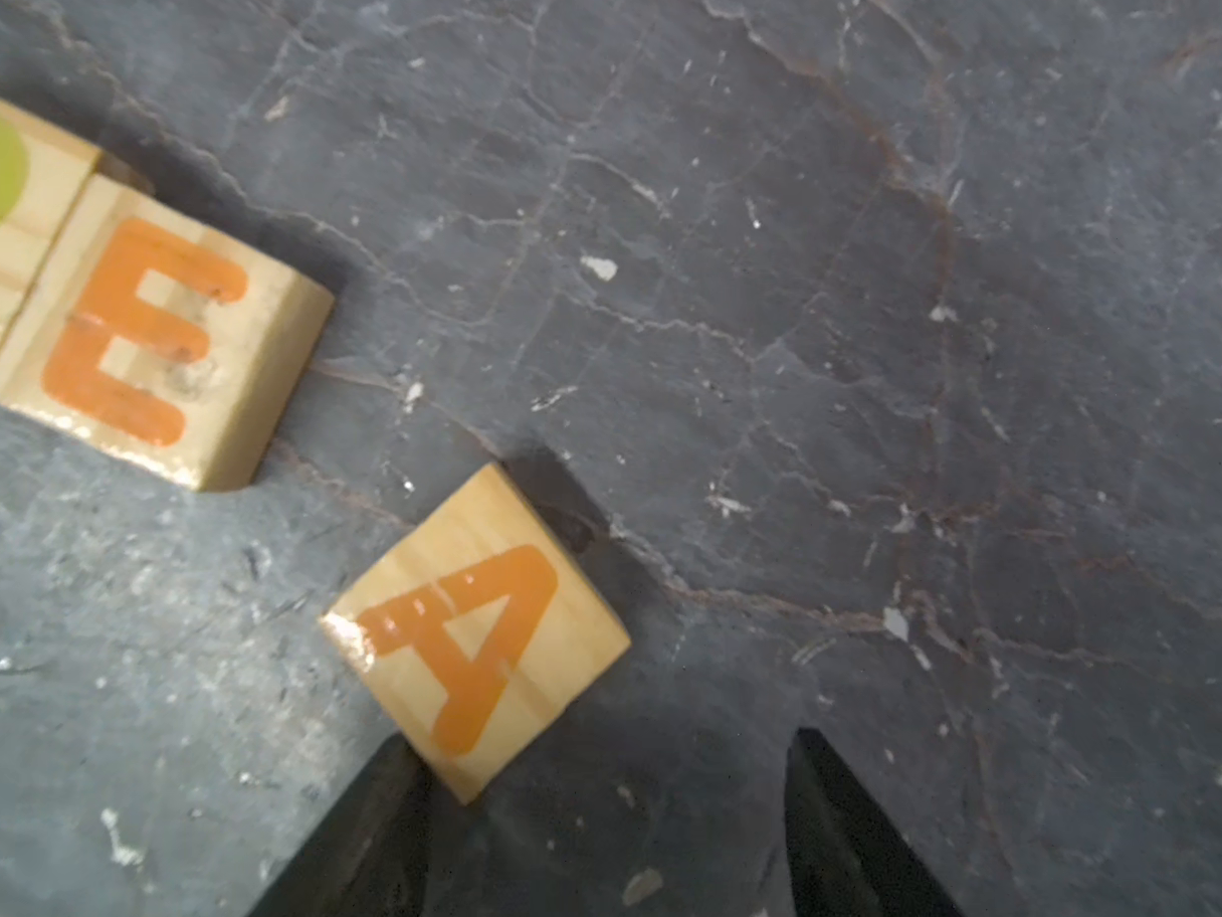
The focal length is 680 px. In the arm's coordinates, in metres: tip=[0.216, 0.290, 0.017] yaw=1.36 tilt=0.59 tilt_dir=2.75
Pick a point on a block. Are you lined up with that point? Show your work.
Block: pixel (478, 632)
Spot straight below the gripper: (608, 764)
Offset right in the picture ≈ -0.019 m
Offset up in the picture ≈ 0.021 m
Picture right, in the arm's axes = (cos(yaw), sin(yaw)) = (cos(1.36), sin(1.36)) = (0.209, 0.978)
Picture up, in the arm's axes = (-sin(yaw), cos(yaw)) = (-0.978, 0.209)
Move = offset right · picture right + offset up · picture up = -0.019 · (0.209, 0.978) + 0.021 · (-0.978, 0.209) = (-0.025, -0.014) m
Goal = tip + move = (0.216, 0.290) + (-0.025, -0.014) = (0.191, 0.276) m
Length of the move = √((-0.025)² + (-0.014)²) = 0.029 m
Lined up (within 0.02 m)? 0.029 ≥ 0.02, so no
